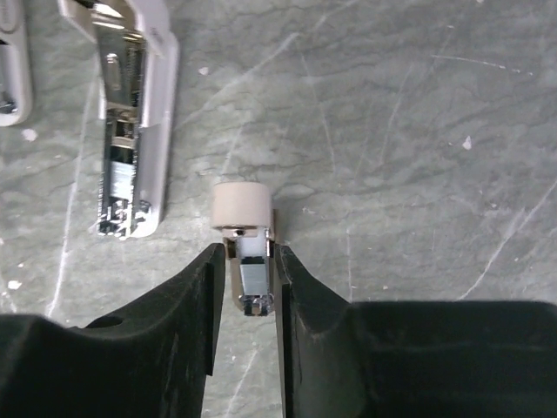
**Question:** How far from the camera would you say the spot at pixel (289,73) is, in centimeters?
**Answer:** 18.0

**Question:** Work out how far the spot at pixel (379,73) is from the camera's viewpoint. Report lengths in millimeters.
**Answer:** 180

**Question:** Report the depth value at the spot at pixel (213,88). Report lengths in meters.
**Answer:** 0.182

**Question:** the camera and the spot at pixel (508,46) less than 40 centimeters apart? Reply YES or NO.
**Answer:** YES.

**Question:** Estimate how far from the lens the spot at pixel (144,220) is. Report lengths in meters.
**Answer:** 0.194

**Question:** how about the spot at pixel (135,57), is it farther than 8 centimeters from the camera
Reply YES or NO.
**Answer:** YES.

